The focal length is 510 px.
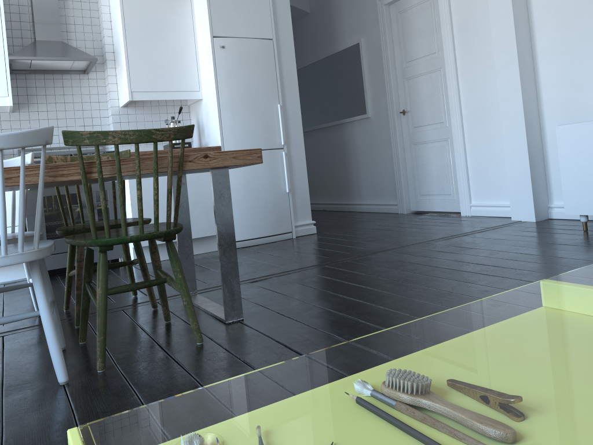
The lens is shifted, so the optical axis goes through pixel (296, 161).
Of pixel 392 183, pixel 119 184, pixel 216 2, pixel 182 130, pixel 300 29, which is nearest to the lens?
pixel 119 184

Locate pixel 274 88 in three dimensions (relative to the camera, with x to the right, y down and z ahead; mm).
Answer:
(-195, -654, 4590)

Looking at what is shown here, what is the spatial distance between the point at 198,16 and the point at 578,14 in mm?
3075

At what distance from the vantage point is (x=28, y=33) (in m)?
4.39

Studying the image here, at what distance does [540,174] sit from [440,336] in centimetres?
388

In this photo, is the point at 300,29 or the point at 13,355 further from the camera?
the point at 300,29

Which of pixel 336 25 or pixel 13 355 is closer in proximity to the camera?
pixel 13 355

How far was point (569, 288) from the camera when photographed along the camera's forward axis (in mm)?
6589

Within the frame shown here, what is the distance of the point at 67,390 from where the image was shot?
159cm

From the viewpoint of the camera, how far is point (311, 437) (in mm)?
8723

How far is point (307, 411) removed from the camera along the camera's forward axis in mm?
8627

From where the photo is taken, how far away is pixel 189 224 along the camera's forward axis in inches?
106

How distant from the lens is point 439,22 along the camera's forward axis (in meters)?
5.14

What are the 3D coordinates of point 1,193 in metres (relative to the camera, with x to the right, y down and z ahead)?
(-0.90, 0.10, 1.56)

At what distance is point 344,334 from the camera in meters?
1.86

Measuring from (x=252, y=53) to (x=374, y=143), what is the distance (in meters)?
2.21

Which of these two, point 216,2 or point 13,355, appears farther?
point 216,2

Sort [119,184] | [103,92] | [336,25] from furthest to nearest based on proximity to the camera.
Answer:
1. [336,25]
2. [103,92]
3. [119,184]

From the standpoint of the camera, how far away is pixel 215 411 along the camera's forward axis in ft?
25.3

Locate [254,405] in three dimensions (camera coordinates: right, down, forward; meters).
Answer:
(-0.64, 3.75, 7.83)

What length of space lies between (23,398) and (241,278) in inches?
61.0

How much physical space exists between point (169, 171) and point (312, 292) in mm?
1056

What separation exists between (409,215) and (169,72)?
2.90 meters
